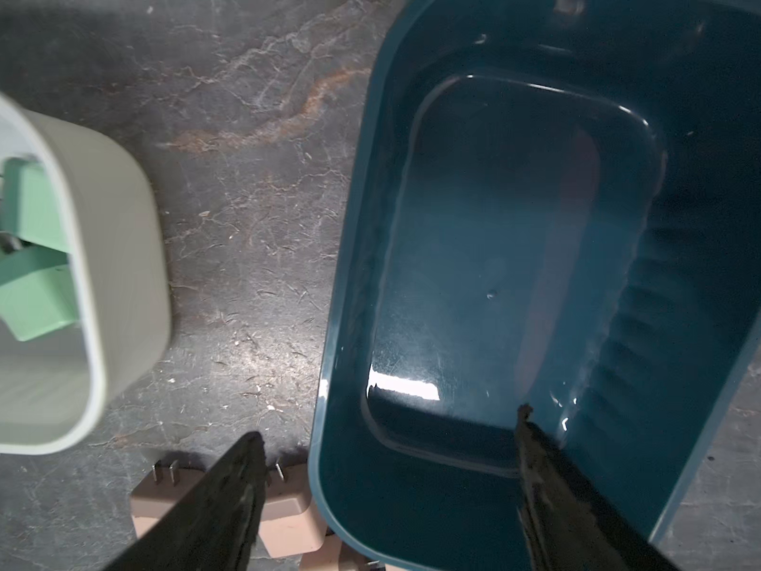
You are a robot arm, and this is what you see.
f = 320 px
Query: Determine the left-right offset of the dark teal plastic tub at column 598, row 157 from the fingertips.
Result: Around 11.4 cm right.
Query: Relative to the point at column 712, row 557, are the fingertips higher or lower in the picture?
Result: In the picture, the fingertips appear higher than the point at column 712, row 557.
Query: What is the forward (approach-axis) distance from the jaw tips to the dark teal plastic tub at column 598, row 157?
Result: About 12.2 cm along the axis.
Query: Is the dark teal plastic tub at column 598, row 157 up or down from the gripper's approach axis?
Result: It's up in the gripper's frame.
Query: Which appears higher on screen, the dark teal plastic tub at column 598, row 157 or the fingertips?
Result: The dark teal plastic tub at column 598, row 157 is higher in the photo.
